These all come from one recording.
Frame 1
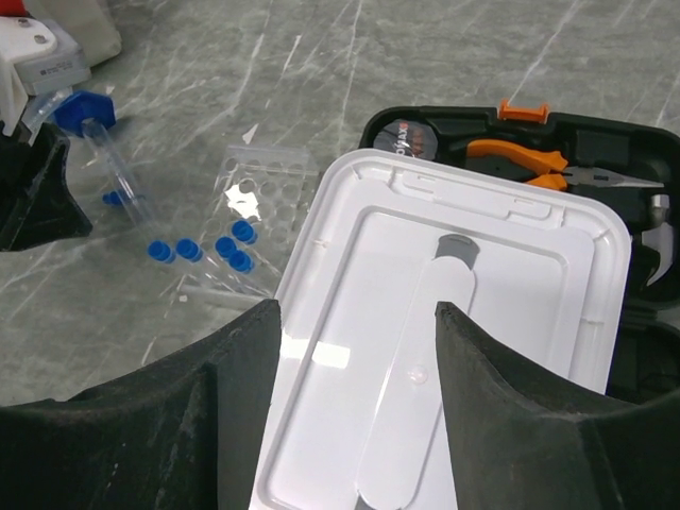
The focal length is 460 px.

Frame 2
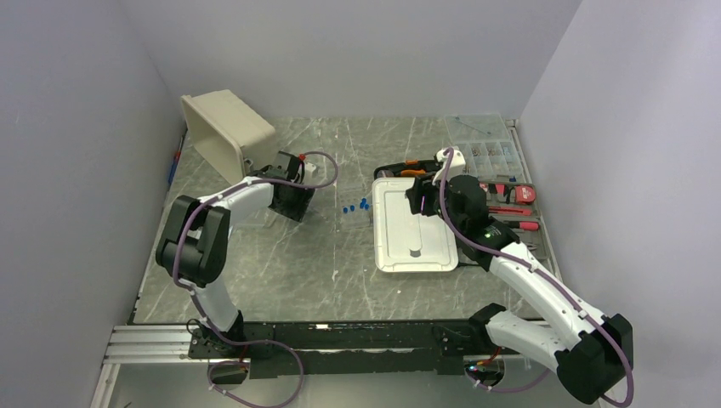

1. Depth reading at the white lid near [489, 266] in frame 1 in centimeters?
It's about 31.6 cm away.
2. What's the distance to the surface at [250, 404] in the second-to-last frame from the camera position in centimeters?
I'd say 11.4 cm.
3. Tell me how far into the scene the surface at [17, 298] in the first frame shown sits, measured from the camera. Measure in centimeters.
Around 43.4 cm.
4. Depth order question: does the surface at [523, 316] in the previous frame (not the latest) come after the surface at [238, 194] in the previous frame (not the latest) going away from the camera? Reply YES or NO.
NO
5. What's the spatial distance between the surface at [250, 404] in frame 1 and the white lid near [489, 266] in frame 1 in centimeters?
I get 24.0 cm.
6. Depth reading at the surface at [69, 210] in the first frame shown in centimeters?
I'd say 38.6 cm.
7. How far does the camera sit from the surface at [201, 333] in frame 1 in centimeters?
It's 38.5 cm away.
